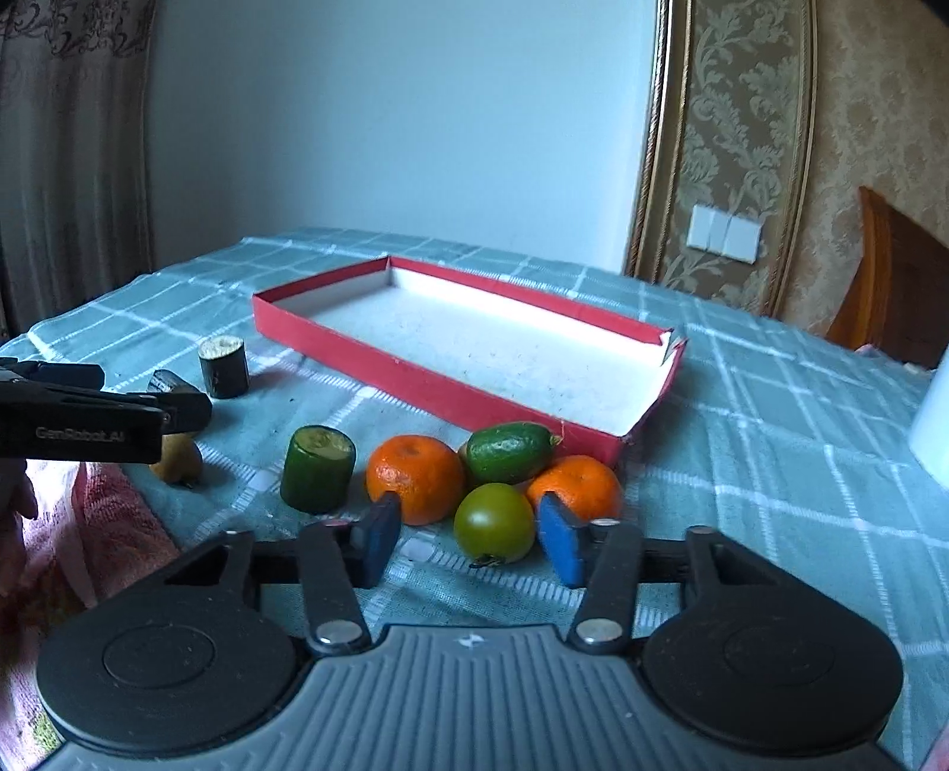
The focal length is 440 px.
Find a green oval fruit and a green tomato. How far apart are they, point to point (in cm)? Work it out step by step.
Green oval fruit: at (512, 452), depth ≈ 19.5 cm
Green tomato: at (494, 522), depth ≈ 17.6 cm
Offset in the image plane ≈ 2.8 cm
Depth offset = 19.5 − 17.6 = 1.9 cm
Total distance = √(offset in the image plane² + depth offset²) = √(2.8² + 1.9²) = 3.4 cm
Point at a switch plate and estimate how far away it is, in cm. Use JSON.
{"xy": [724, 232], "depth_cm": 79.1}
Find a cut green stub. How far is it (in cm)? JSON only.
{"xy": [318, 469], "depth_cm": 19.4}
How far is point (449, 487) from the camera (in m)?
0.195
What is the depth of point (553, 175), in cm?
85.0
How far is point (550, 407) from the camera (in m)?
0.305
